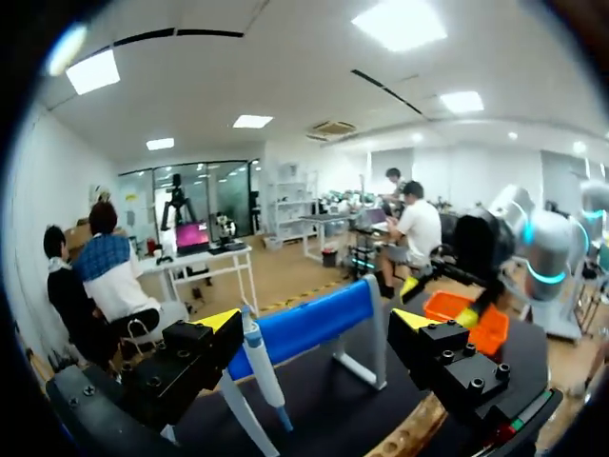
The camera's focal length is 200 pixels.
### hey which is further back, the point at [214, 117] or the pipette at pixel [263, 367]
The point at [214, 117]

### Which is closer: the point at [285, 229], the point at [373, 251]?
The point at [373, 251]

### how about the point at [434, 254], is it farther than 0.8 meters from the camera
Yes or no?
Yes

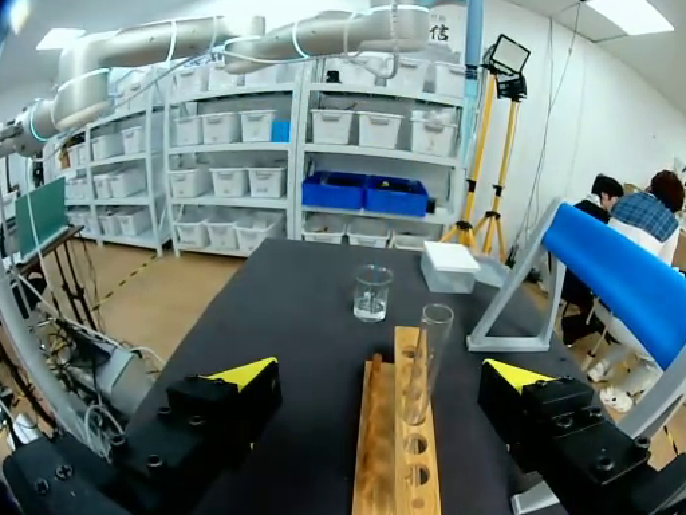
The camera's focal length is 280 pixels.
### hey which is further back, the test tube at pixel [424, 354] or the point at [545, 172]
The point at [545, 172]

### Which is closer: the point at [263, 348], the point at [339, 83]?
The point at [263, 348]

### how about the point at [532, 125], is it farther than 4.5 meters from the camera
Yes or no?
No

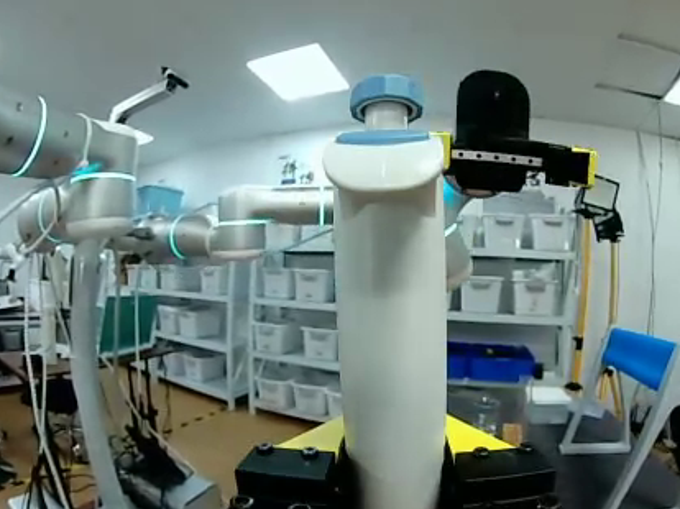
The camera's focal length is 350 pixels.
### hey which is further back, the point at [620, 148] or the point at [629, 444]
The point at [620, 148]

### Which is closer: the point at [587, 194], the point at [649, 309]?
The point at [587, 194]

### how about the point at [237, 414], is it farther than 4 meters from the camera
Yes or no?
No

